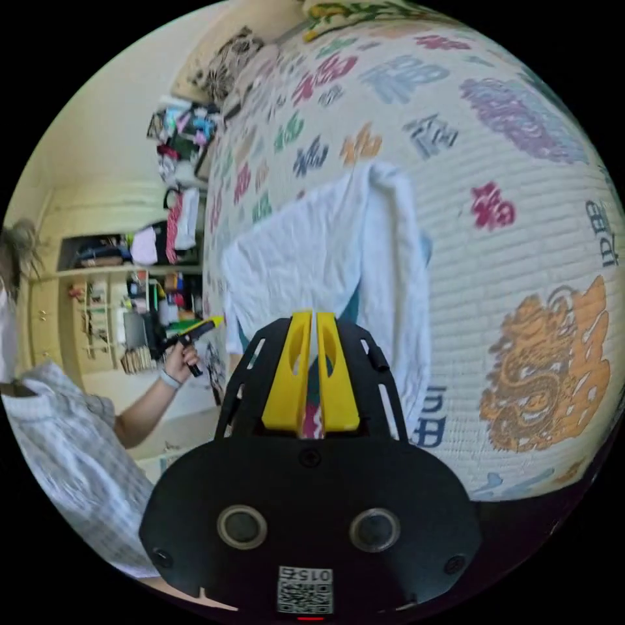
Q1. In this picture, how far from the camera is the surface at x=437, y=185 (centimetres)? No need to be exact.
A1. 13 cm

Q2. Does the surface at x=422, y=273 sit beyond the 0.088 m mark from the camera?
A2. yep

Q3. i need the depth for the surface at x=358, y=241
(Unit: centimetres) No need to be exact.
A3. 20 cm

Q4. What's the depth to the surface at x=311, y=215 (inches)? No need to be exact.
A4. 10 in

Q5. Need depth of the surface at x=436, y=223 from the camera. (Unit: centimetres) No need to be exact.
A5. 14 cm

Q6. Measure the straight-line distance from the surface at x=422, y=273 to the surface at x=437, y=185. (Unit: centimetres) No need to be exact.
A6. 10 cm

